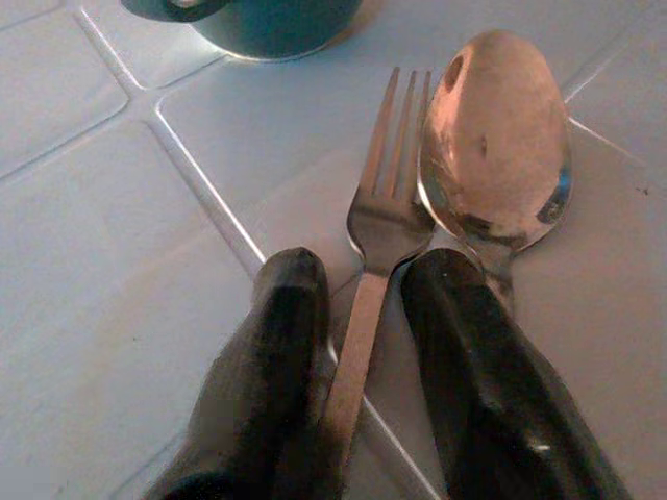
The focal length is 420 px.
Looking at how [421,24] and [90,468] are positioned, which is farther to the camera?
[421,24]

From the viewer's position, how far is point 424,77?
0.148 m

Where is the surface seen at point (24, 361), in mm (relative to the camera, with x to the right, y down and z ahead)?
(-74, 29, 101)

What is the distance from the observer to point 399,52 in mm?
158

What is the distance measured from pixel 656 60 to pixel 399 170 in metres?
0.108

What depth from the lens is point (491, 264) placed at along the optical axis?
104mm

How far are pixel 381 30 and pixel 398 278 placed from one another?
0.111 meters

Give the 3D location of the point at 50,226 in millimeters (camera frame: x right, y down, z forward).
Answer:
(-83, -5, 124)

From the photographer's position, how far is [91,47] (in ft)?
0.588

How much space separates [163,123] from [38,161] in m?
0.042

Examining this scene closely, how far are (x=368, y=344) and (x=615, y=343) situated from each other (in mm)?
58

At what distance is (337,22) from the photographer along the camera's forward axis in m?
0.152

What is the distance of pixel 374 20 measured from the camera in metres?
0.171

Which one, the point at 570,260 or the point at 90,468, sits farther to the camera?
the point at 570,260

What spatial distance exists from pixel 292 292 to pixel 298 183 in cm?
5.2

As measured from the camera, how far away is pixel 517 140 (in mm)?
107

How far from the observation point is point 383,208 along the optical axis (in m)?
0.118

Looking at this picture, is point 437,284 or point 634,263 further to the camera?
point 634,263

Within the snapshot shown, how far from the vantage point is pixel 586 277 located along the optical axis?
0.349ft

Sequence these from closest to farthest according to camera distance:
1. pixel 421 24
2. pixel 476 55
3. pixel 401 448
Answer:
pixel 401 448, pixel 476 55, pixel 421 24

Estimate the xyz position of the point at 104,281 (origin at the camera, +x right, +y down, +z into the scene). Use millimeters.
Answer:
(-61, 10, 112)

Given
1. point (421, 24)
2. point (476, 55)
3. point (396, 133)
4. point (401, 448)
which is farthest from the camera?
point (421, 24)

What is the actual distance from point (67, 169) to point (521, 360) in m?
0.143
